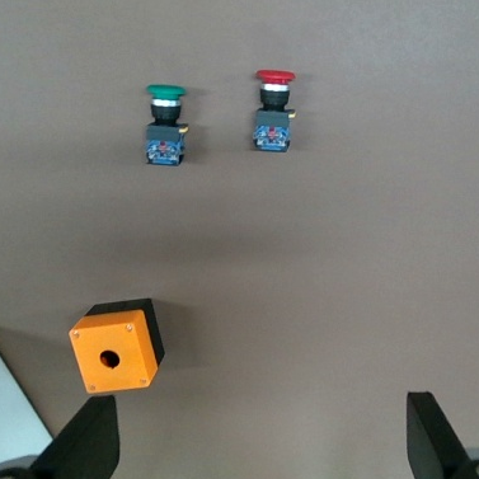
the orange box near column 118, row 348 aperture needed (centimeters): 9.0
